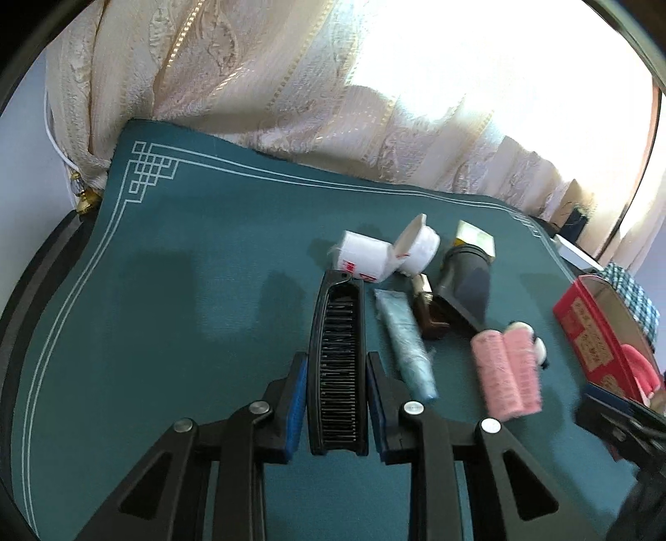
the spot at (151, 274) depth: 196 millimeters
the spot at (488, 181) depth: 427 millimeters
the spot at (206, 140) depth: 276 millimeters
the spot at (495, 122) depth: 291 millimeters
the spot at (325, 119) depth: 299 millimeters
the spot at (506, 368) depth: 151 millimeters
